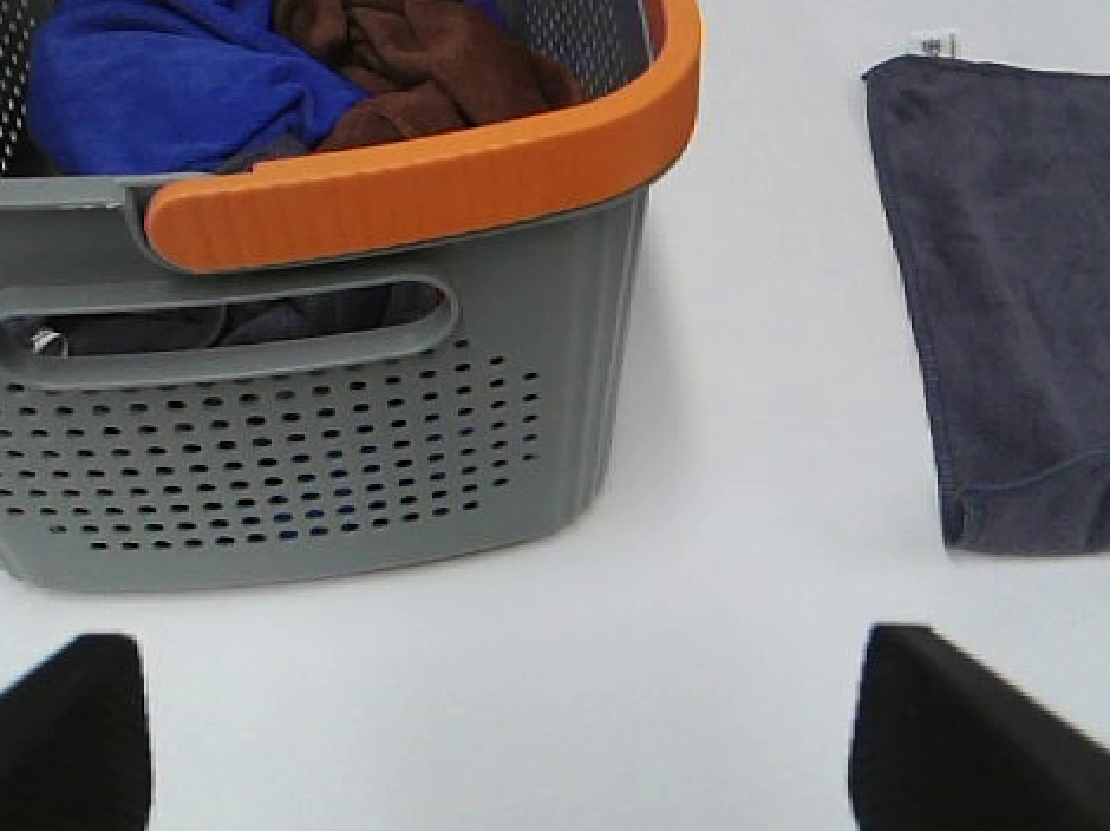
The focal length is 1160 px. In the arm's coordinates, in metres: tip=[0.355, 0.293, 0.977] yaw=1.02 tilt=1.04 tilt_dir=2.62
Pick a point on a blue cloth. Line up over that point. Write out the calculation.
Blue cloth: pixel (175, 57)
Where the gripper would land: below the picture
Offset right in the picture: about -0.132 m
Offset up in the picture: about 0.349 m
Picture right, in the arm's axes = (cos(yaw), sin(yaw)) = (cos(1.02), sin(1.02)) = (0.523, 0.852)
Picture up, in the arm's axes = (-sin(yaw), cos(yaw)) = (-0.852, 0.523)
Move = offset right * picture right + offset up * picture up = -0.132 * (0.523, 0.852) + 0.349 * (-0.852, 0.523) = (-0.366, 0.070) m
Goal = tip + move = (0.355, 0.293) + (-0.366, 0.070) = (-0.011, 0.363) m
Distance to move = sqrt((-0.366)^2 + 0.070^2) = 0.373 m
Already lined up (within 0.02 m)? 0.373 >= 0.02, so no
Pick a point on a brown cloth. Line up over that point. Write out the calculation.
Brown cloth: pixel (435, 46)
Where the gripper would land: below the picture
Offset right in the picture: about -0.029 m
Offset up in the picture: about 0.353 m
Picture right, in the arm's axes = (cos(yaw), sin(yaw)) = (cos(1.02), sin(1.02)) = (0.523, 0.852)
Picture up, in the arm's axes = (-sin(yaw), cos(yaw)) = (-0.852, 0.523)
Move = offset right * picture right + offset up * picture up = -0.029 * (0.523, 0.852) + 0.353 * (-0.852, 0.523) = (-0.316, 0.160) m
Goal = tip + move = (0.355, 0.293) + (-0.316, 0.160) = (0.039, 0.453) m
Distance to move = sqrt((-0.316)^2 + 0.160^2) = 0.354 m
Already lined up (within 0.02 m)? 0.354 >= 0.02, so no
